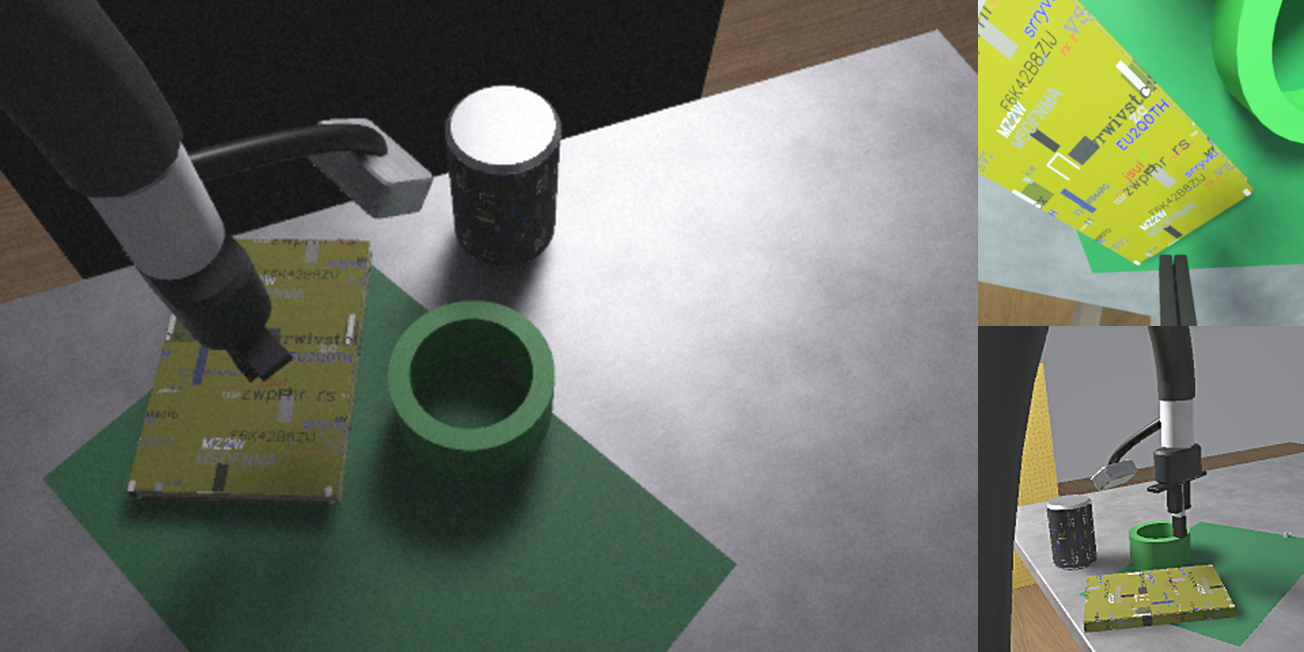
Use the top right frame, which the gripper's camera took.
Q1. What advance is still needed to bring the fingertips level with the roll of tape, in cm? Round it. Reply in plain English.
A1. Looks like 4 cm.

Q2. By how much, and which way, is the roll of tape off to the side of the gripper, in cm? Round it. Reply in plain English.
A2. For the roll of tape: 3 cm right.

